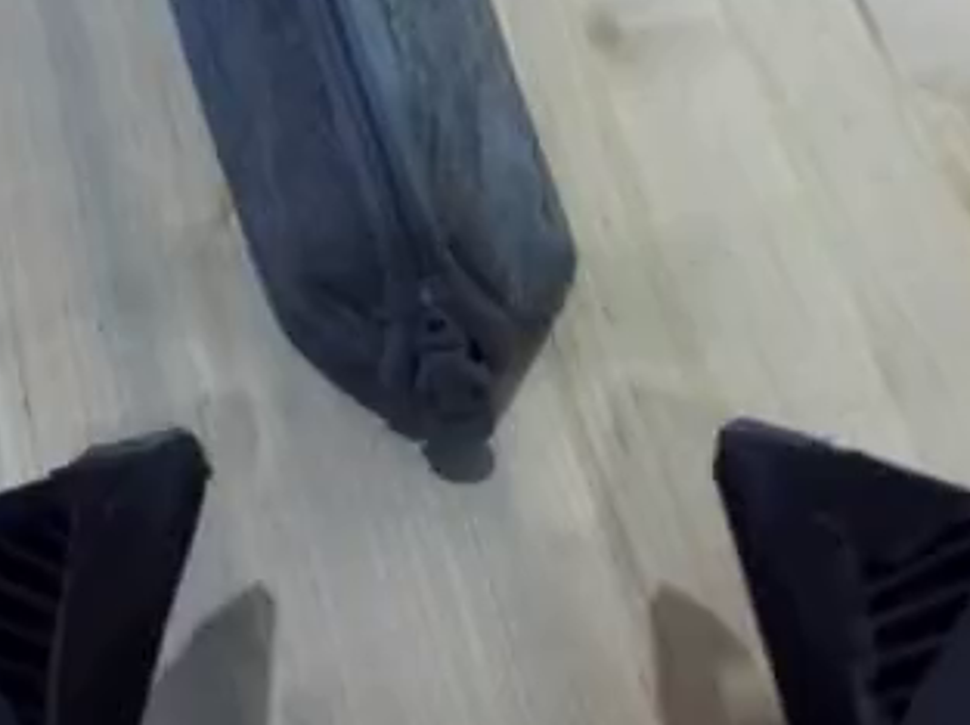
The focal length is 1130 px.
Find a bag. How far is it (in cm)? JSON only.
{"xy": [342, 88], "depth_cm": 23.7}
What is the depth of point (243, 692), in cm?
27.8
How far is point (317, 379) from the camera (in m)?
0.307
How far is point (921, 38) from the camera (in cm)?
35.8
